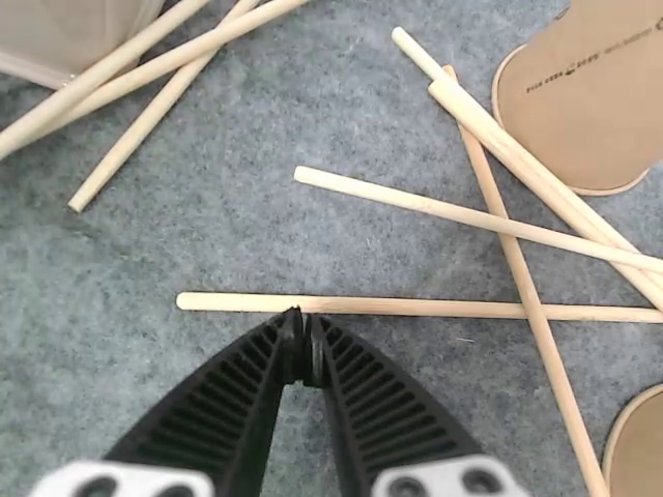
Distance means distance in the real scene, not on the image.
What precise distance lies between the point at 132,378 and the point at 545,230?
0.15 metres

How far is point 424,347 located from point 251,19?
140 mm

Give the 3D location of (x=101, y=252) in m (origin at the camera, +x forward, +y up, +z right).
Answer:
(0.153, -0.001, -0.079)

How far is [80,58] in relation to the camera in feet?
0.52

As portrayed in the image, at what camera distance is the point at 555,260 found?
18.1cm

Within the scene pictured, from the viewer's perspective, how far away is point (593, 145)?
169 mm

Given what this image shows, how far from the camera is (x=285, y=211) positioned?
0.551ft

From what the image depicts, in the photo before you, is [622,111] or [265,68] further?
[265,68]

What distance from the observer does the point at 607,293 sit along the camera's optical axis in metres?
0.18

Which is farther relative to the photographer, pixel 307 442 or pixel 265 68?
pixel 265 68

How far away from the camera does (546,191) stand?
17.8 cm

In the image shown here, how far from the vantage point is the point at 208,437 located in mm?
86

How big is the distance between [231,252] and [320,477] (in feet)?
0.26

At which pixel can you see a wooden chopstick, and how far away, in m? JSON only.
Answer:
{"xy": [435, 307], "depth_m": 0.165}

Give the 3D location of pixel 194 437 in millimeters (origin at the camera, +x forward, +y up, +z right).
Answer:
(86, -35, -27)

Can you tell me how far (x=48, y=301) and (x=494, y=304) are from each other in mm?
148

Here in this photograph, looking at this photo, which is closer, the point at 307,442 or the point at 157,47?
the point at 307,442

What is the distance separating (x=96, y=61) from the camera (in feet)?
0.53
